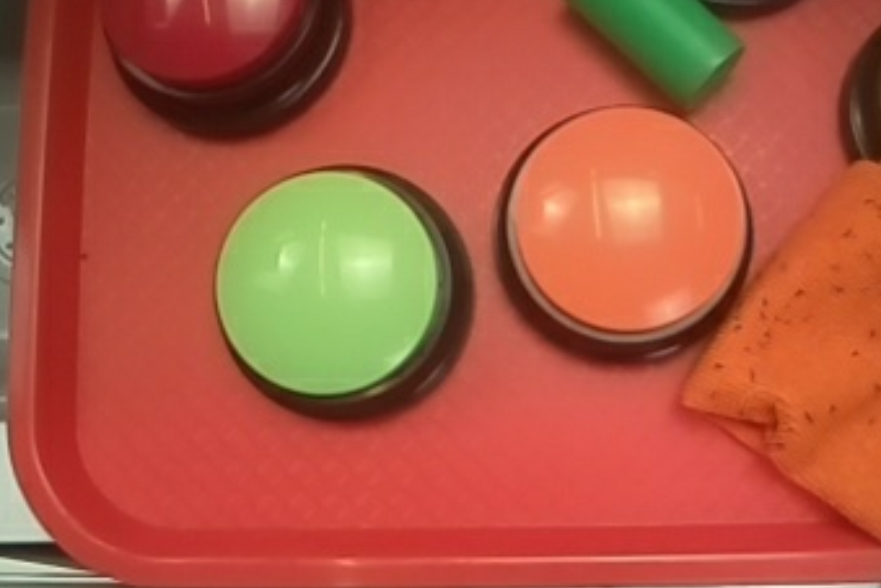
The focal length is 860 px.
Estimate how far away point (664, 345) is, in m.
0.287
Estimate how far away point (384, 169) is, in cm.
30.5
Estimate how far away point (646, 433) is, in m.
0.299
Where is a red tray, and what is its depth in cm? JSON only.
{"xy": [558, 511], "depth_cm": 29.9}
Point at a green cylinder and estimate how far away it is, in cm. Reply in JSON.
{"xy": [651, 9], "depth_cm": 28.3}
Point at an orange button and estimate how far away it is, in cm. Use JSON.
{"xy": [625, 224], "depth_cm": 27.1}
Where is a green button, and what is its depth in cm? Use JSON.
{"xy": [332, 286], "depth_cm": 26.9}
